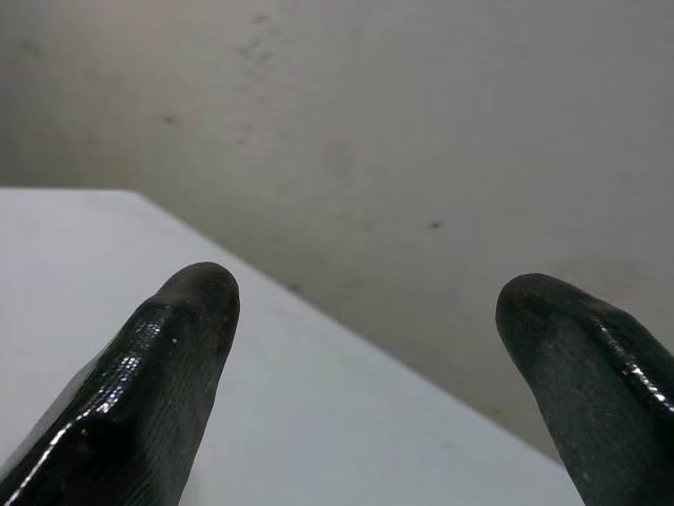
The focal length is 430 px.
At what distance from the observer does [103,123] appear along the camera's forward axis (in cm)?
97.2

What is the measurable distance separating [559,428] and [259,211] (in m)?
0.742

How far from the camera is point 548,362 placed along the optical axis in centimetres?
8.3

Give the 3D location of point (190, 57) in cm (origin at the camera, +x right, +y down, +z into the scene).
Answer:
(-28.3, -36.7, 80.1)

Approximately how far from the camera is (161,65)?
2.745 ft

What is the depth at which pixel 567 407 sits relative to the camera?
0.076m

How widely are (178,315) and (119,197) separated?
758mm

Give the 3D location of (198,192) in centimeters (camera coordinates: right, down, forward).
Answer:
(-27.6, -11.6, 83.0)

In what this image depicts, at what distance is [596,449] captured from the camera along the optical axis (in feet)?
0.227

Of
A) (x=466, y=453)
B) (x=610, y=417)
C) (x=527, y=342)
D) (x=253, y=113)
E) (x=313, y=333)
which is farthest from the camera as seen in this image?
(x=253, y=113)

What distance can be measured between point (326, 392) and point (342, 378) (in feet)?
0.085

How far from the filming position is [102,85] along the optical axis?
3.131 feet

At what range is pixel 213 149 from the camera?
80.3cm

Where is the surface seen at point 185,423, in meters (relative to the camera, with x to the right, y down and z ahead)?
(-0.026, 0.029, 0.072)

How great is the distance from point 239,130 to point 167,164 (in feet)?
0.622

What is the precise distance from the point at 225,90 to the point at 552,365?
31.77 inches

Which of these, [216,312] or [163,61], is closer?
[216,312]

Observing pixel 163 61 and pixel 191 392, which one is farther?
pixel 163 61

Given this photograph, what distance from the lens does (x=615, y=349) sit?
6.7cm

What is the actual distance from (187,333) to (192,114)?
835 millimetres

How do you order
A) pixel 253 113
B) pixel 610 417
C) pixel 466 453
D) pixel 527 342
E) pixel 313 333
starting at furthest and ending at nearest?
pixel 253 113, pixel 313 333, pixel 466 453, pixel 527 342, pixel 610 417

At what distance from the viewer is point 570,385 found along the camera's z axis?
2.96 inches

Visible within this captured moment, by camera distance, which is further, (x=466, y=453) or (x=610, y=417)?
(x=466, y=453)
